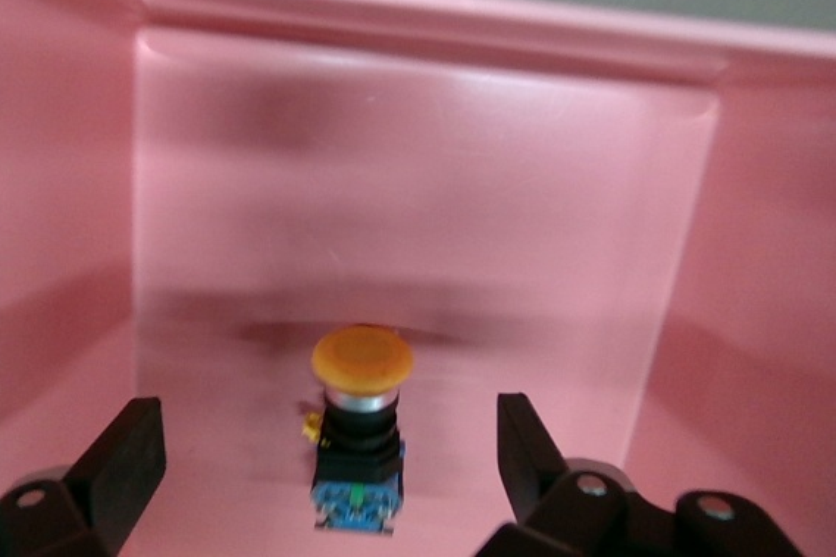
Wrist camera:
Centering the tool tip on the pink bin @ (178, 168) calls for a sideways translation of 63 mm to the left.
Along the tool axis, the pink bin sits beyond the tool tip by 66 mm.
In the gripper's own frame, the pink bin's up/down displacement from the approach line is 68 mm up.
